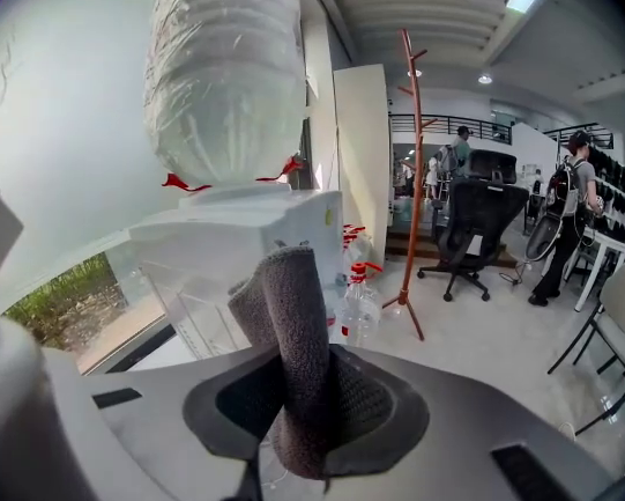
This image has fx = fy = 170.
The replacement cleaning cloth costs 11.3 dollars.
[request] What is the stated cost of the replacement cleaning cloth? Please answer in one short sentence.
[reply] The stated cost is 11.3 dollars.
[request] Judge whether the dark grey terry cloth @ [290, 339] lies more than 0.17 m away from the camera.
[reply] No
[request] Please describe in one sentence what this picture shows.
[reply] A gripper holds a rolled grey cloth in front of a white water dispenser, with a coat stand, an office chair and several people in the room behind.
[request] Measure the dark grey terry cloth @ [290, 339] to the spot at pixel [374, 176], straight line.
[reply] About 1.473 m
[request] How far does the spot at pixel [433, 285] lie from the point of view of this shot?
[reply] About 1.393 m
[request] the depth at the spot at pixel [183, 153]?
[reply] About 0.175 m
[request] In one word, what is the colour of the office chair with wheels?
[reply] Black
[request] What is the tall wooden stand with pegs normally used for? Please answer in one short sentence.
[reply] It is normally used for hanging coats, hats and bags.
